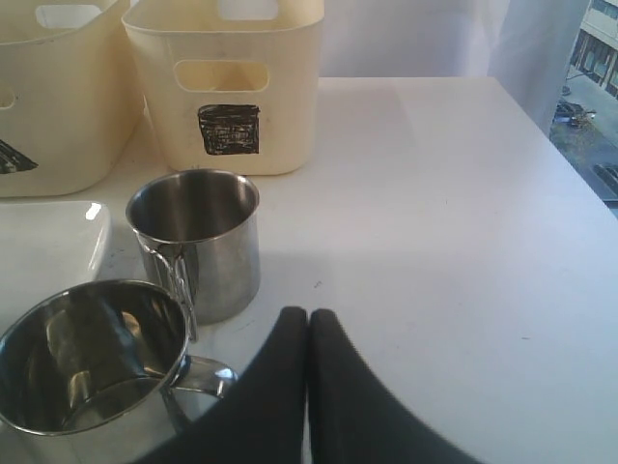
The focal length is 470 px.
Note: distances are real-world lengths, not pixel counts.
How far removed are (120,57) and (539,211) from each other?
41.3 cm

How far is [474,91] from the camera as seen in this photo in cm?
65.6

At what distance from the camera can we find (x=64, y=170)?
0.444 meters

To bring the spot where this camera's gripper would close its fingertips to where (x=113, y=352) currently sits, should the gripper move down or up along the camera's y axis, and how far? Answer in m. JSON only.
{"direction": "down", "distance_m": 0.047}

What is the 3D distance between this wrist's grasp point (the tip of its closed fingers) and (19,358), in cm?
17.6

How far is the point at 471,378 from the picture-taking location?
0.963ft

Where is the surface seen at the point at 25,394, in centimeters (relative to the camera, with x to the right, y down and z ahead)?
(-13.4, 8.7, 22.7)

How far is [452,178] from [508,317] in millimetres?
183

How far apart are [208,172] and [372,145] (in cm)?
24.8

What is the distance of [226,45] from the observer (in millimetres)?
388

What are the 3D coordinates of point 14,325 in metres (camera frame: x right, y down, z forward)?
(-0.137, 0.053, 0.225)

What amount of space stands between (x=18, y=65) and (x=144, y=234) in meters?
0.188

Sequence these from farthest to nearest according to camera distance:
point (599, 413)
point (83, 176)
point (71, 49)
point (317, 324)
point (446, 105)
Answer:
point (446, 105) > point (83, 176) > point (71, 49) > point (599, 413) > point (317, 324)

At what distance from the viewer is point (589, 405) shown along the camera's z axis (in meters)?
0.275

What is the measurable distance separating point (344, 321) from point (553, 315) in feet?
0.471

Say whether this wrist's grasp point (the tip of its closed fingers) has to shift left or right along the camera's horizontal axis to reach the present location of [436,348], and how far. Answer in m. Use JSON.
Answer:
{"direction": "right", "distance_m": 0.085}

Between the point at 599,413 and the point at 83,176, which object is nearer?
the point at 599,413

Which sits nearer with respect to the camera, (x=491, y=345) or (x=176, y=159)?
(x=491, y=345)

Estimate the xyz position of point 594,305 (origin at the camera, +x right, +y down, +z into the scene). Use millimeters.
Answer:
(200, 66, 335)

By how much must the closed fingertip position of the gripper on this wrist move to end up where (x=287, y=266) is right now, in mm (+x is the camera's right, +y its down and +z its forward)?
(-16, 12, 263)

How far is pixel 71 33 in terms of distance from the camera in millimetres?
374

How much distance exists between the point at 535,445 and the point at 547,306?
4.26 inches

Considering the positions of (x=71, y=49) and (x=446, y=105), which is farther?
(x=446, y=105)

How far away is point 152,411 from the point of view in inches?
7.99

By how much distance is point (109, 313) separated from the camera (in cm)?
25.7

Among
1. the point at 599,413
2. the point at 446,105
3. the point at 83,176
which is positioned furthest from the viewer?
the point at 446,105

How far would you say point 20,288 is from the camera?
36.9 centimetres
